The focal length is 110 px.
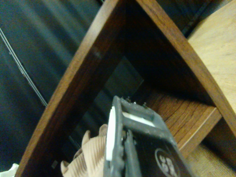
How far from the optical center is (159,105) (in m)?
0.242

